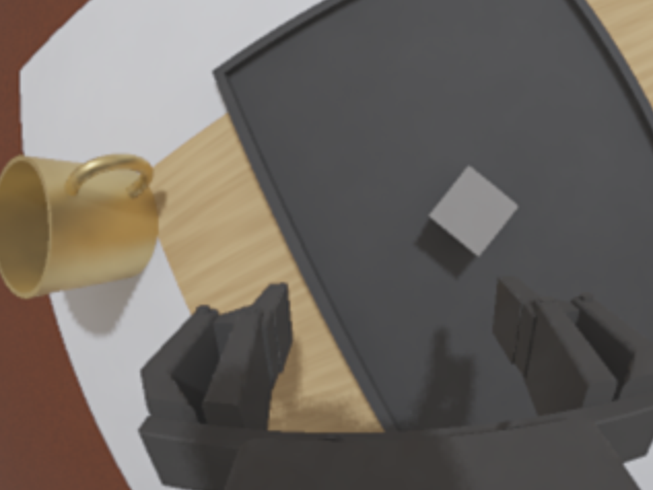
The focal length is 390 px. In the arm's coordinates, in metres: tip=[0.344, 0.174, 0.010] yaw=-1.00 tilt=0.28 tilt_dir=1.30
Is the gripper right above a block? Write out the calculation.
Block: at (472, 211)
Going straight down, the gripper lands at: (411, 275)
Gap right in the picture ≈ 0.033 m
Gap up in the picture ≈ 0.036 m
Picture right, in the arm's axes = (cos(yaw), sin(yaw)) = (cos(-1.00), sin(-1.00)) = (0.540, -0.841)
Picture up, in the arm's axes = (-sin(yaw), cos(yaw)) = (0.841, 0.540)
Move = gap right × picture right + gap up × picture up = 0.033 × (0.540, -0.841) + 0.036 × (0.841, 0.540) = (0.048, -0.008) m
New position = tip + move = (0.344, 0.174) + (0.048, -0.008) = (0.392, 0.166) m
Length of the move = √(0.048² + (-0.008)²) = 0.049 m
Lined up (within 0.02 m)? 0.049 ≥ 0.02, so no
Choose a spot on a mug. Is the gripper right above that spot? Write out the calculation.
Mug: at (81, 223)
Going straight down, the gripper lands at: (411, 275)
Gap right in the picture ≈ -0.182 m
Gap up in the picture ≈ 0.036 m
Picture right, in the arm's axes = (cos(yaw), sin(yaw)) = (cos(-1.00), sin(-1.00)) = (0.540, -0.841)
Picture up, in the arm's axes = (-sin(yaw), cos(yaw)) = (0.841, 0.540)
Move = gap right × picture right + gap up × picture up = -0.182 × (0.540, -0.841) + 0.036 × (0.841, 0.540) = (-0.068, 0.173) m
New position = tip + move = (0.344, 0.174) + (-0.068, 0.173) = (0.276, 0.347) m
Length of the move = √((-0.068)² + 0.173²) = 0.186 m
Lined up (within 0.02 m)? 0.186 ≥ 0.02, so no
